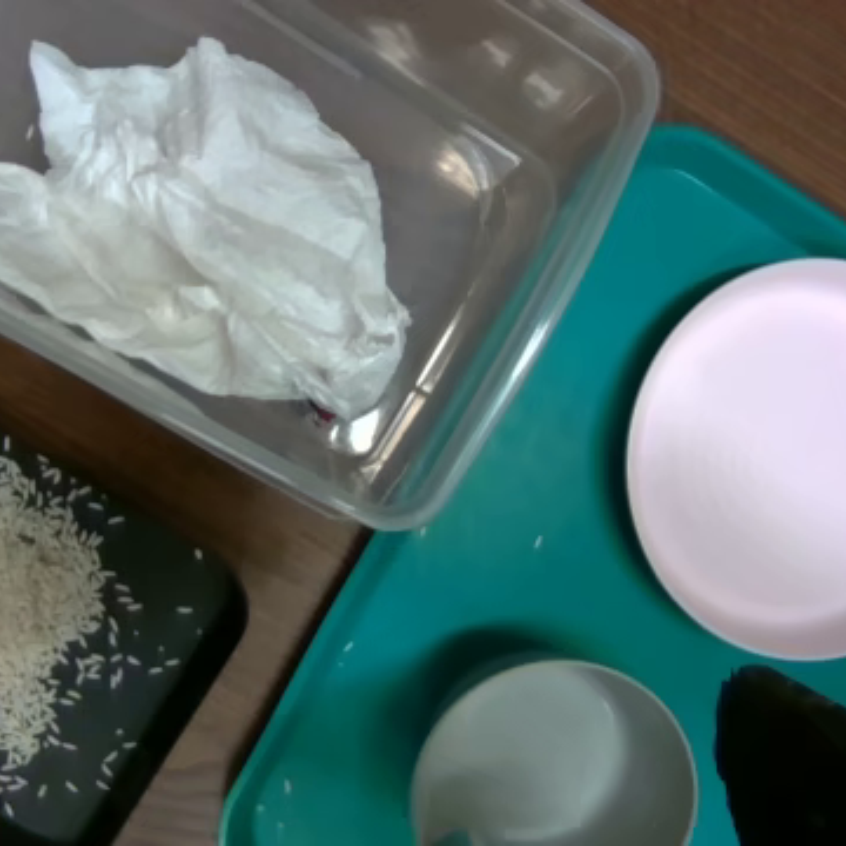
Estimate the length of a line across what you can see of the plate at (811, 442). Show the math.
Actual size ≈ 19.2 cm
Edges: (813, 259), (813, 659)
Size in pixels = 659 - 259 = 400 px
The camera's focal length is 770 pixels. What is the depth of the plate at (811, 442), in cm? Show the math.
Depth = focal length · actual size / size in pixels = 770 · 19.2 / 400 = 37.0 cm
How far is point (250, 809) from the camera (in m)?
0.35
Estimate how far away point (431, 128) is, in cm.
34.8
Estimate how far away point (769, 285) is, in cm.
36.0
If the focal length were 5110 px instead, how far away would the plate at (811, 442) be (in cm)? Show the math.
Depth = focal length · actual size / size in pixels = 5110 · 19.2 / 400 = 245.3 cm
